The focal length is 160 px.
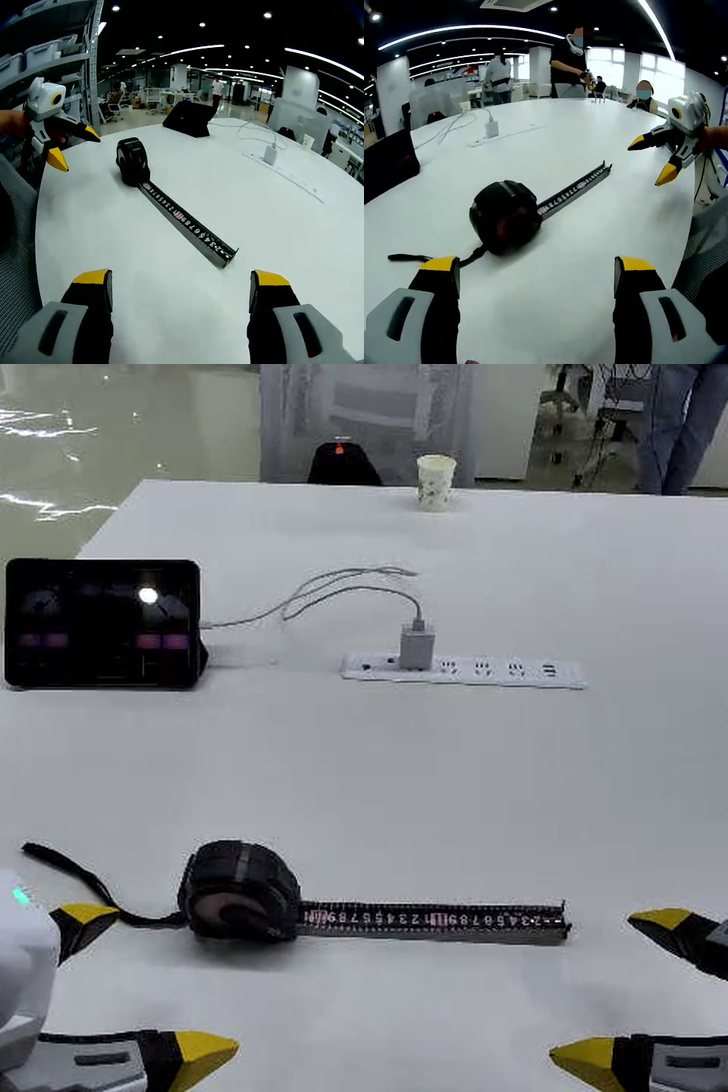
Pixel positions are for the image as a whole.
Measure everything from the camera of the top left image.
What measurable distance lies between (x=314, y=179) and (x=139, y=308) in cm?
56.4

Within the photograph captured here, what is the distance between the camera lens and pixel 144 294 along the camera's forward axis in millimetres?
146

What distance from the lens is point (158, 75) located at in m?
5.191

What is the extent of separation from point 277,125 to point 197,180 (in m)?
1.012

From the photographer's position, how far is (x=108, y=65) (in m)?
4.514

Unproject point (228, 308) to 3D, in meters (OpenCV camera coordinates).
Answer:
(0.053, 0.141, 0.134)

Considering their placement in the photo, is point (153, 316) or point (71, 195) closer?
point (153, 316)

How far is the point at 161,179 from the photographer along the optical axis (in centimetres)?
33.7

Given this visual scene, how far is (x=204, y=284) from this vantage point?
6.32 inches

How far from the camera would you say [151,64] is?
16.249ft

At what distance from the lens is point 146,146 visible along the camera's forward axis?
488 mm

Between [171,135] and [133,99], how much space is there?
5.156 meters

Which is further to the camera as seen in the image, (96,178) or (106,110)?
(106,110)

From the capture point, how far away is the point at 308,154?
59.2 cm

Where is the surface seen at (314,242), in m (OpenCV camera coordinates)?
(0.242, 0.105, 0.203)

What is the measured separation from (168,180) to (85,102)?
1503 mm

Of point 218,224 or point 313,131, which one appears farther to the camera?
point 313,131
